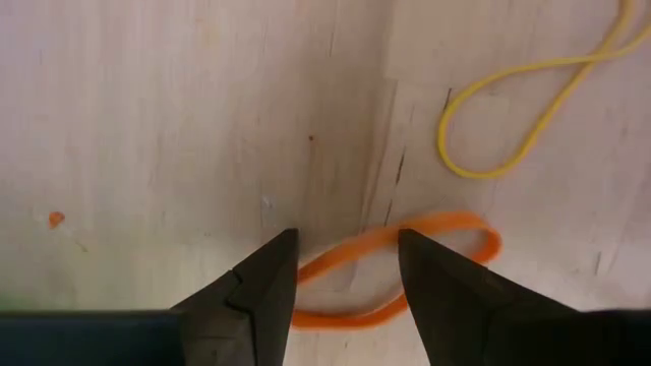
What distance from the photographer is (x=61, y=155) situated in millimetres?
98

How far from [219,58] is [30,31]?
0.051 metres

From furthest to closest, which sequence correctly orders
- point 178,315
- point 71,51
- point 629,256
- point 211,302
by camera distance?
point 629,256 > point 71,51 > point 211,302 > point 178,315

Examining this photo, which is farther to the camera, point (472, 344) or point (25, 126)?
point (25, 126)

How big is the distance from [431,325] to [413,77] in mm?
68

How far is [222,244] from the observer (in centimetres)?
10.7

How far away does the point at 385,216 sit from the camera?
0.106 meters

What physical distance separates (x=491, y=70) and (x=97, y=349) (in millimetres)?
109

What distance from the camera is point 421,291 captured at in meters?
0.090

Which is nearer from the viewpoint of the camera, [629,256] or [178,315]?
[178,315]

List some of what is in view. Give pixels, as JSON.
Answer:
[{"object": "yellow rubber band", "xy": [529, 107]}, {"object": "orange rubber band", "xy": [352, 319]}]

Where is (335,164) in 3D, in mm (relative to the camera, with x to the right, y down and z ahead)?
(4, -7, 101)

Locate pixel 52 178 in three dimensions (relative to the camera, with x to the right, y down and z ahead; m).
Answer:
(-0.082, -0.003, 0.099)

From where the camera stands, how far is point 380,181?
0.103 m

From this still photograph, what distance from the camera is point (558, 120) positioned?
101 mm

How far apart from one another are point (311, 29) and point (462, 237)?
0.262 feet

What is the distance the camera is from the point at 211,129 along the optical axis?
97mm

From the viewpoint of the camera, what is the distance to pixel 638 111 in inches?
3.97
